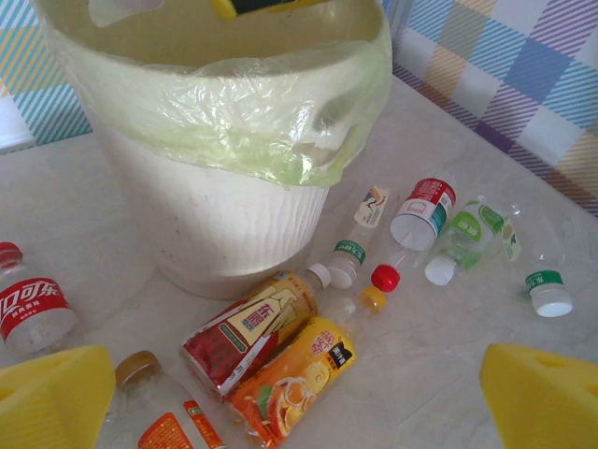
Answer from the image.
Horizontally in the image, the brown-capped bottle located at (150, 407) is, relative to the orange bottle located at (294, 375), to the left.
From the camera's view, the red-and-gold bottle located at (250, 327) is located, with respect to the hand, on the left.
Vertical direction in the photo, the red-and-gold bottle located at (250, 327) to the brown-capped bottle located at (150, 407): down.
